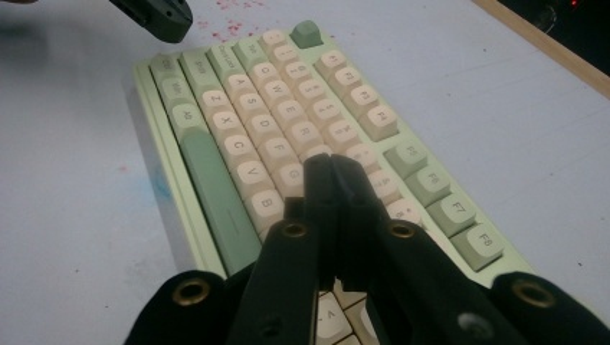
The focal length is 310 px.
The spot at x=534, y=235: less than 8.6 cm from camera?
No
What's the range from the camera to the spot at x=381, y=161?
Approximately 17.6 cm
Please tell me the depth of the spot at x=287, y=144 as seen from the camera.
Approximately 17.1 cm
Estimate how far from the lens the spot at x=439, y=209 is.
Approximately 15.5 cm
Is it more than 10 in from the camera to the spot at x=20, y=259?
No
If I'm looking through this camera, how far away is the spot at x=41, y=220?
Approximately 15.7 cm
